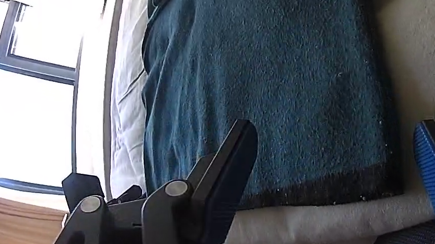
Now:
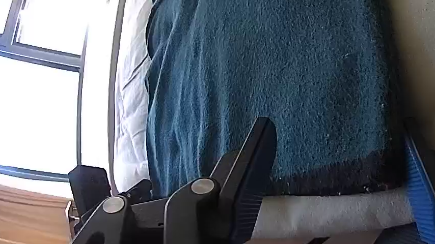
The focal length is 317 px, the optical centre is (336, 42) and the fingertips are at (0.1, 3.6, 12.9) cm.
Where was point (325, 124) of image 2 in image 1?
[320, 138]
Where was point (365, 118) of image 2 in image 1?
[360, 133]
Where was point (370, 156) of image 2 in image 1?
[371, 168]
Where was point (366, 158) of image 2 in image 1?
[365, 170]
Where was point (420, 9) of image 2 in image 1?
[408, 31]
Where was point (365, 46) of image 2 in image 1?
[358, 66]
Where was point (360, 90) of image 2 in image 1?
[353, 106]
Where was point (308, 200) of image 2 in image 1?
[305, 209]
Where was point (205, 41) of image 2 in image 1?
[202, 58]
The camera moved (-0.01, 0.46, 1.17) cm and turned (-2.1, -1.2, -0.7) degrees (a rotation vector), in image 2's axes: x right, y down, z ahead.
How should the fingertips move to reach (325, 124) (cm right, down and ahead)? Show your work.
In image 1: (320, 138)
Lens distortion: small
Corrected for the turn = (320, 138) rotated by (2.1, 1.2, 0.7) degrees = (326, 125)
Shift in x = 326 - 325 = 1 px, too small to triangulate
Depth by eye ≈ 17.4 cm
Right of the camera = (x - centre x) * depth / focal length = (325 - 336) * 17.4 / 317 = -0.6 cm
Down from the camera = (y - centre y) * depth / focal length = (124 - 42) * 17.4 / 317 = 4.5 cm
Offset = (right, down, depth) - fingertips = (-0.6, 4.5, 17.4) - (0.1, 3.6, 12.9) = (-0.7, 0.9, 4.5) cm
Would the fingertips close on that exact spot? no
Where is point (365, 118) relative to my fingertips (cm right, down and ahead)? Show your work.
In image 1: (360, 133)
Lens distortion: small
Corrected for the turn = (360, 133) rotated by (2.1, 1.2, 0.7) degrees = (365, 121)
Shift in y = 121 - 118 = 3 px, too small to triangulate
Depth by eye ≈ 14.8 cm
Right of the camera ≈ 1.4 cm
Down from the camera ≈ 3.7 cm
Offset = (right, down, depth) - fingertips = (1.4, 3.7, 14.8) - (0.1, 3.6, 12.9) = (1.3, 0.1, 1.9) cm
Would the fingertips close on that exact spot? no
